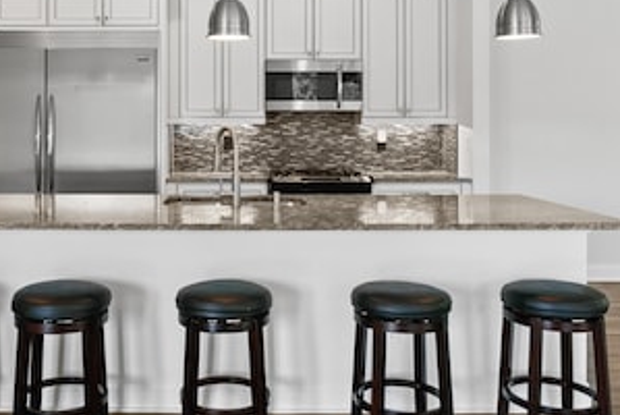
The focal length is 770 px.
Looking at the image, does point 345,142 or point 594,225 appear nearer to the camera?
point 594,225

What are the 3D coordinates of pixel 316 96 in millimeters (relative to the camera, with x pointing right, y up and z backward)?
(42, 848, -5826)

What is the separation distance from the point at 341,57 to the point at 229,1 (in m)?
2.31

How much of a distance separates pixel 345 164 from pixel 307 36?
1.09 m

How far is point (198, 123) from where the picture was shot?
5.83m

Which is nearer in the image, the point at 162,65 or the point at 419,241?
the point at 419,241

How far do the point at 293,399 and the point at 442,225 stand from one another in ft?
3.36

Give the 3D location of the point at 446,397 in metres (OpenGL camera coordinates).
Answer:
(0.50, -0.70, -3.06)

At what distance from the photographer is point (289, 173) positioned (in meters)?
5.84

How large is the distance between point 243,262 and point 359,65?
2865 mm

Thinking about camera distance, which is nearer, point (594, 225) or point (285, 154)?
point (594, 225)

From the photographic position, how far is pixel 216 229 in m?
3.11

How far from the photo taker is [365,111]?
19.4ft

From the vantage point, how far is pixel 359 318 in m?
3.10

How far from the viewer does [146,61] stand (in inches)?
210

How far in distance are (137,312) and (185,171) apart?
2846mm

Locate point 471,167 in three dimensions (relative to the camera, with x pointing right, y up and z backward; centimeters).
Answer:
(114, 30, -566)

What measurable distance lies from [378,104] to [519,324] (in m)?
2.92

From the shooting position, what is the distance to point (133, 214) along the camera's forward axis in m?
3.27

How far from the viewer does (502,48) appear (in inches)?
241

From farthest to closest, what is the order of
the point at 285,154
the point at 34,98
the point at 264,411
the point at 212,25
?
the point at 285,154 → the point at 34,98 → the point at 212,25 → the point at 264,411

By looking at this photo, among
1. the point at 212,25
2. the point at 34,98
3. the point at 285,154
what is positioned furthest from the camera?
the point at 285,154

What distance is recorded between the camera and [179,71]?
5.75 m
